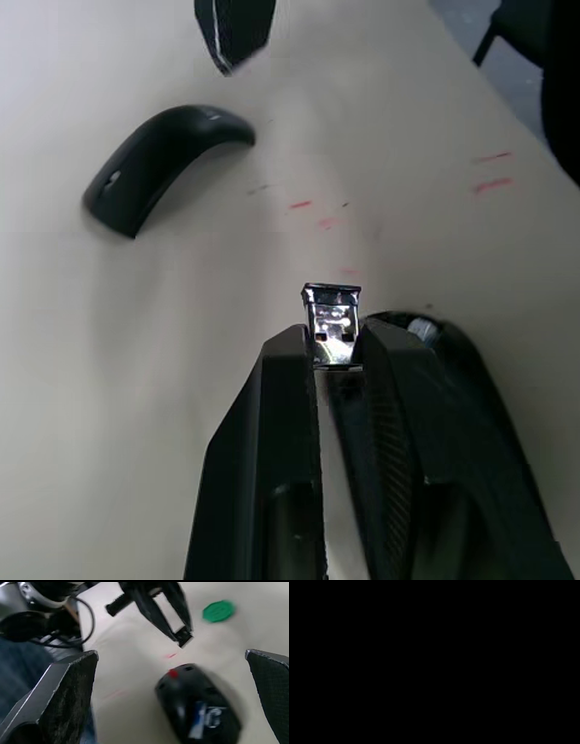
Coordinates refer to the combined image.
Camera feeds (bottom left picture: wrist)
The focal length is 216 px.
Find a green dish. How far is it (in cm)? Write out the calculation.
Location: (217, 611)
Endpoints: (202, 616), (235, 607)
Size in the image = √((235 − 202)² + (616 − 607)²) = 34 px
True size ≈ 4.8 cm
Distance from the camera = focal length × true size / size in the image = 216 × 4.8 / 34 = 30.5 cm
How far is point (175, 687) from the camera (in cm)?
22.2
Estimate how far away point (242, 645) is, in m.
0.256
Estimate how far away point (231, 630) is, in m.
0.282
